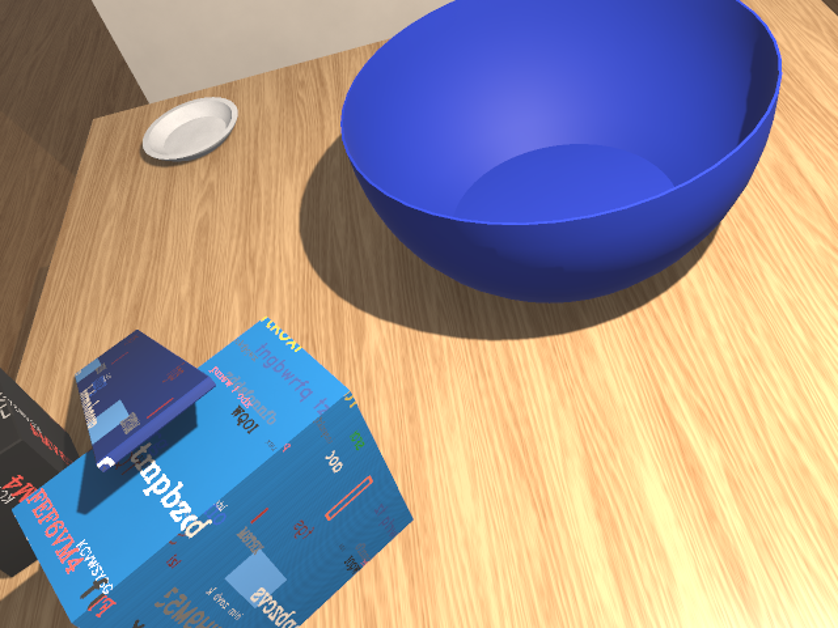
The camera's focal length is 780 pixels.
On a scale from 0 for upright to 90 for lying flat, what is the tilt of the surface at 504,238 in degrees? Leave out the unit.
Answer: 2
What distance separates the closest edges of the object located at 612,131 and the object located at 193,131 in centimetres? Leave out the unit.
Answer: 17.9
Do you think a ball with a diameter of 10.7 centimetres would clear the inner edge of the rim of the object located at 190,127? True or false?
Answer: false
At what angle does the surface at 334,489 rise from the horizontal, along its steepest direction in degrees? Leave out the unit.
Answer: 90
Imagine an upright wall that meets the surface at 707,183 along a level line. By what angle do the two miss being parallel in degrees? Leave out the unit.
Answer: 2
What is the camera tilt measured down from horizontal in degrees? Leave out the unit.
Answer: 47
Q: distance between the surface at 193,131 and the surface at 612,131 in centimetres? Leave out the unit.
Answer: 33.4
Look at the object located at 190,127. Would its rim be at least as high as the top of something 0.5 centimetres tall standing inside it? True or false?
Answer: true
